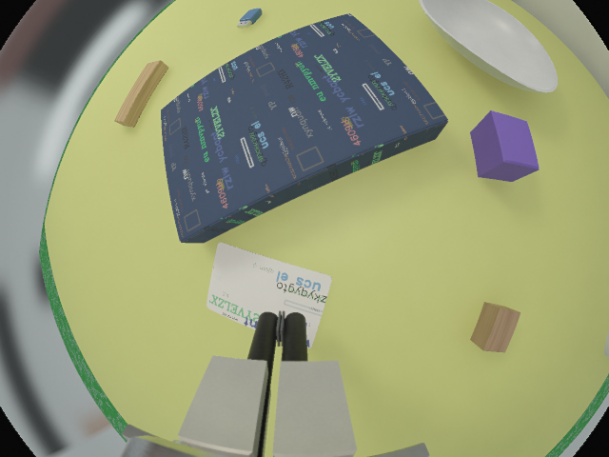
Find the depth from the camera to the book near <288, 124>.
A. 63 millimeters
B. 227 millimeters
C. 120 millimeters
C.
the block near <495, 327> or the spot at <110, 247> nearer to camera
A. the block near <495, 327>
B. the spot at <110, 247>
A.
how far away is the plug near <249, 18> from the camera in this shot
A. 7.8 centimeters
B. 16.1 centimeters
B.
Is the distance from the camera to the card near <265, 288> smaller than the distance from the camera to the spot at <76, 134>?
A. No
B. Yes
B.
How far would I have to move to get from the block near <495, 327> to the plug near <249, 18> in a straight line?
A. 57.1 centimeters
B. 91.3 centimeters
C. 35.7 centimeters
C.
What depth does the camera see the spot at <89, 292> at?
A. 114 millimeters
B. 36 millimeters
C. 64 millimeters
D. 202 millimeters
D.
